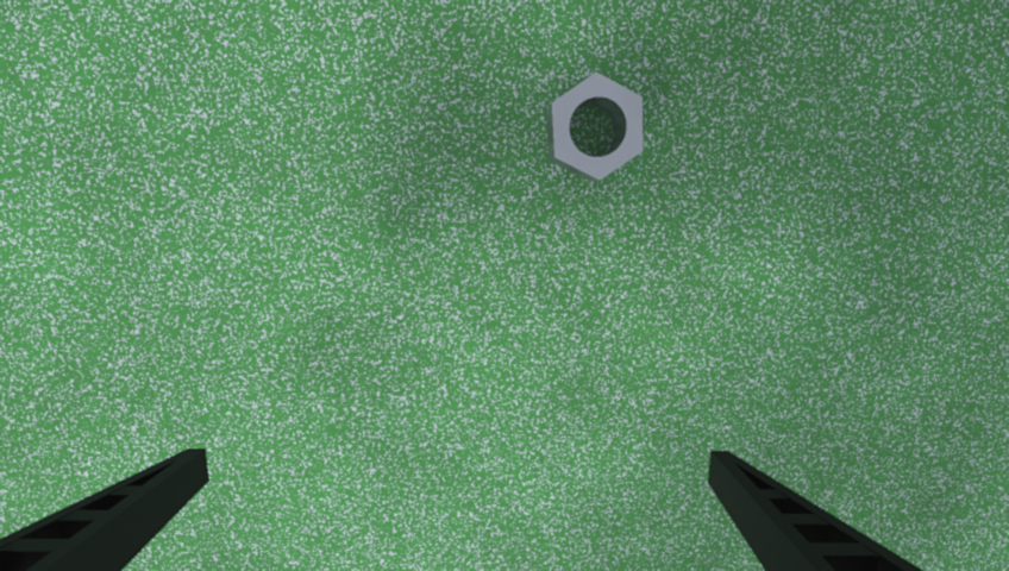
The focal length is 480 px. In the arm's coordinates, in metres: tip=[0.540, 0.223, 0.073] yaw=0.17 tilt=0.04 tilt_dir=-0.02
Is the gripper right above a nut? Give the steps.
Nut: pixel (620, 115)
Where the gripper would land: (471, 330)
Error right in the image ≈ 0.055 m
Error up in the image ≈ 0.084 m
Image right, in the arm's axes = (cos(yaw), sin(yaw)) = (cos(0.17), sin(0.17)) = (0.986, 0.169)
Image up, in the arm's axes = (-sin(yaw), cos(yaw)) = (-0.169, 0.986)
Move = error right * image right + error up * image up = 0.055 * (0.986, 0.169) + 0.084 * (-0.169, 0.986) = (0.040, 0.092) m
Target = tip + move = (0.540, 0.223) + (0.040, 0.092) = (0.580, 0.315) m
Length of the move = sqrt(0.040^2 + 0.092^2) = 0.100 m
Lined up (within 0.02 m)? 0.100 >= 0.02, so no
